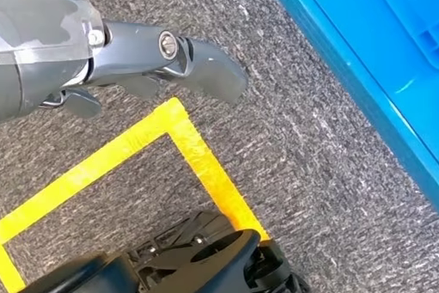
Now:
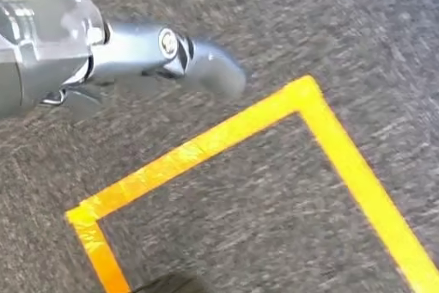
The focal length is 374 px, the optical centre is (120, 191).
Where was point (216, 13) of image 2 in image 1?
out of view
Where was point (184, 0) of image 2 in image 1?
out of view
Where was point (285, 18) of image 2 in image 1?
out of view
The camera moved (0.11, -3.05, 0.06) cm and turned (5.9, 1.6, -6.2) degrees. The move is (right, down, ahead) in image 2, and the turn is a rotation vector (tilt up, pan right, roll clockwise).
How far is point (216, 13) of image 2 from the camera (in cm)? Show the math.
Match in image 1: out of view, so can't triangulate
Depth ≈ 47.0 cm
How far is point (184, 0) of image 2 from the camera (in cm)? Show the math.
Match in image 1: out of view, so can't triangulate
Depth ≈ 47.9 cm
